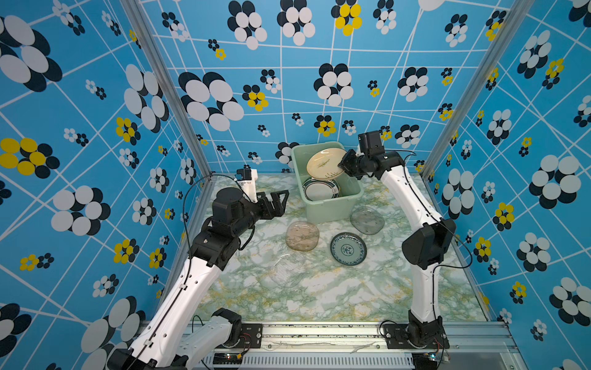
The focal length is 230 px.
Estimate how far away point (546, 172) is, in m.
0.644
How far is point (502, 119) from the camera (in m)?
0.789
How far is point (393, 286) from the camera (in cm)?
85.9
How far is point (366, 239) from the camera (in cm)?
98.6
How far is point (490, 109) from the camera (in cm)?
85.5
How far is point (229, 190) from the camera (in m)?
0.514
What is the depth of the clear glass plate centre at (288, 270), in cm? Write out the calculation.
Edge pixels: (277, 259), (299, 282)
True size ≈ 12.4 cm
Size in the image = sqrt((299 - 277)^2 + (282 - 259)^2) = 32 px
Distance = focal length * true size / size in the image = 230 * 12.4 / 32 = 89.1 cm
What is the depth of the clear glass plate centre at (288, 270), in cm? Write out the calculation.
Edge pixels: (276, 282), (299, 259)
True size ≈ 12.4 cm
Size in the image = sqrt((299 - 276)^2 + (282 - 259)^2) = 33 px
Distance = focal length * true size / size in the image = 230 * 12.4 / 33 = 86.4 cm
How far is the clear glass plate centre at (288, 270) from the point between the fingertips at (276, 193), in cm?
36.6
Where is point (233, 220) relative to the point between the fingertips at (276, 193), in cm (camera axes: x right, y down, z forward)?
-7.8, 6.2, -17.9
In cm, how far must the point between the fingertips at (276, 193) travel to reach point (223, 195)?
21.4
